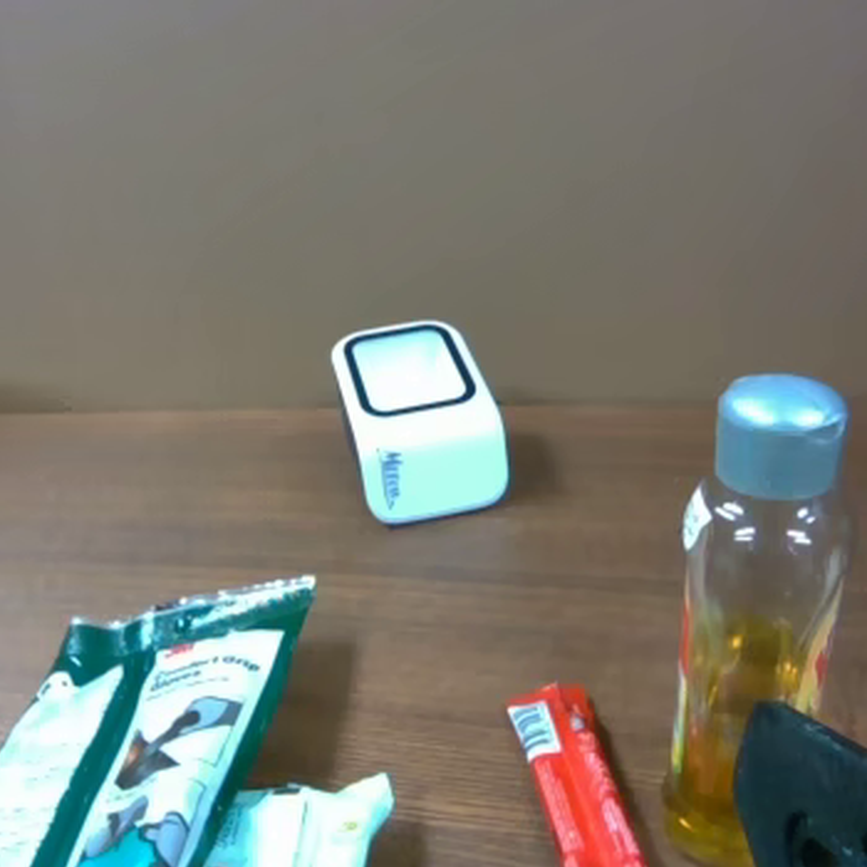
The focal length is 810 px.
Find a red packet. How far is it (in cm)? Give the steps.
Position in the image: (551, 714)
Endpoints: (545, 806), (613, 783)
Apparent size = √((613 − 545)² + (806 − 783)²) = 72 px
Physical size ≈ 2.6 cm
Depth = focal length × physical size ÷ apparent size = 810 × 2.6 ÷ 72 = 29.2 cm
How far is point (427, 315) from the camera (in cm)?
61.8
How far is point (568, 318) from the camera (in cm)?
59.1
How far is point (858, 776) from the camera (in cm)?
7.4
